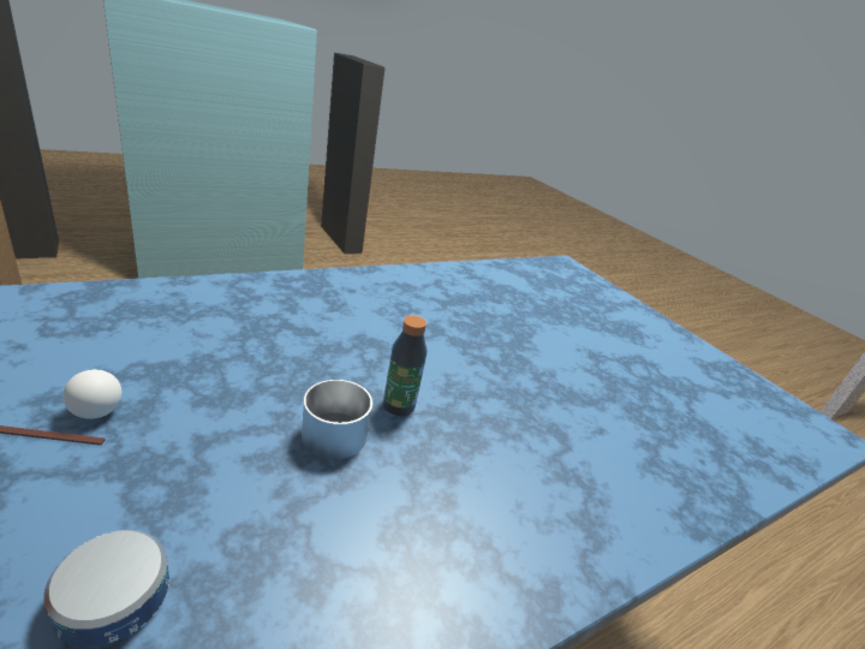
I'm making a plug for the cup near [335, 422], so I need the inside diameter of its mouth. ~79 millimeters
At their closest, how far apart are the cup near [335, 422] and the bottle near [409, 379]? ~46 millimeters
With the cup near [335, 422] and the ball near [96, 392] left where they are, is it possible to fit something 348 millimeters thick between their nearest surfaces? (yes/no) no
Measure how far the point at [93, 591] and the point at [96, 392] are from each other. ~241 millimeters
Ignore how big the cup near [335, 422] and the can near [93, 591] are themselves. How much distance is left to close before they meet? ~188 millimeters
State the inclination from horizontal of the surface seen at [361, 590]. ~0°
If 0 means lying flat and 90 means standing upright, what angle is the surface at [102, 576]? ~0°
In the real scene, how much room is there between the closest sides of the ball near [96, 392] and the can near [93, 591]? ~177 millimeters
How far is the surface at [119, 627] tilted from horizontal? ~90°
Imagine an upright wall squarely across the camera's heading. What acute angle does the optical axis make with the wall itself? ~60°
